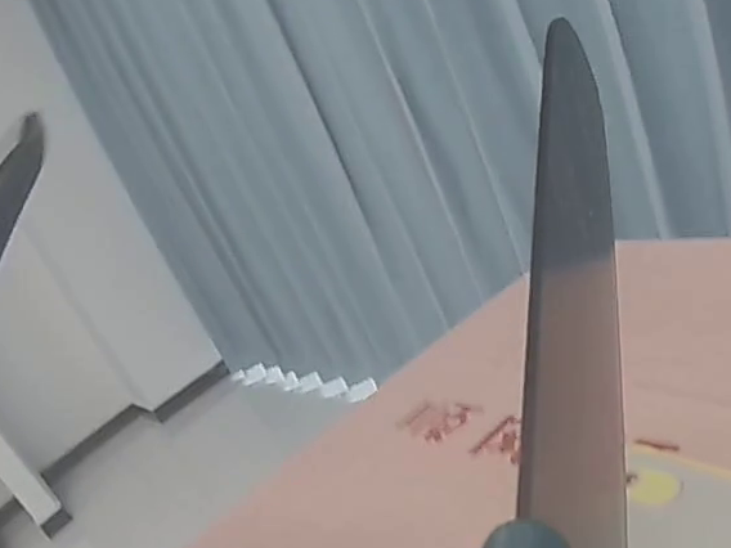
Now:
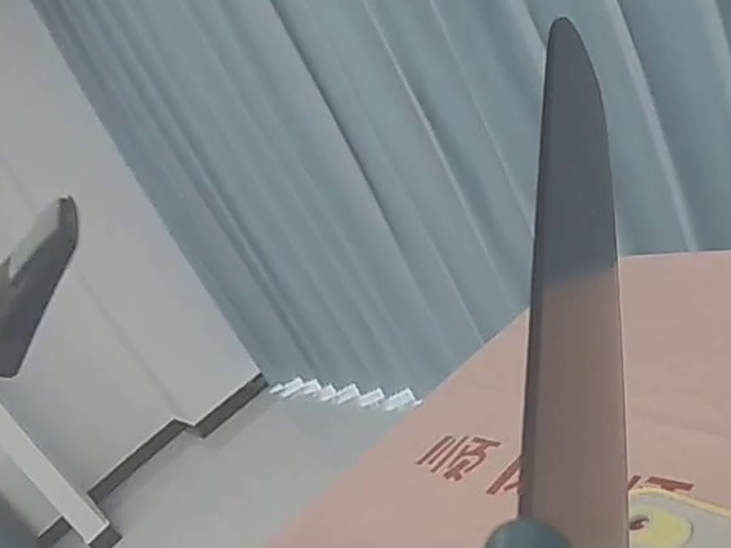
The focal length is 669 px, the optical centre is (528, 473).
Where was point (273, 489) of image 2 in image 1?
[230, 477]
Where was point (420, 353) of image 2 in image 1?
[385, 342]
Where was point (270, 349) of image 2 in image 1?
[234, 335]
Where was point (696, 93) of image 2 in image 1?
[681, 96]
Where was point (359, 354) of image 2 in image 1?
[324, 342]
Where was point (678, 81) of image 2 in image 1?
[664, 83]
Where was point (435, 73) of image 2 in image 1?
[421, 64]
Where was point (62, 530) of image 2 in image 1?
[12, 510]
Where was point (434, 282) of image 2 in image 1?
[405, 274]
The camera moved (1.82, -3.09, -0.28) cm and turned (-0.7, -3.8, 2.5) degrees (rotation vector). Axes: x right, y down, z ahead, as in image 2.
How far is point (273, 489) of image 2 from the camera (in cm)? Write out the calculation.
Match in image 1: (230, 477)
Lens distortion: too large to triangulate
Depth by eye ≈ 255.1 cm
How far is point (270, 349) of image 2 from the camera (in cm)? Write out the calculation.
Match in image 1: (234, 335)
Lens distortion: too large to triangulate
Depth by eye ≈ 314.1 cm
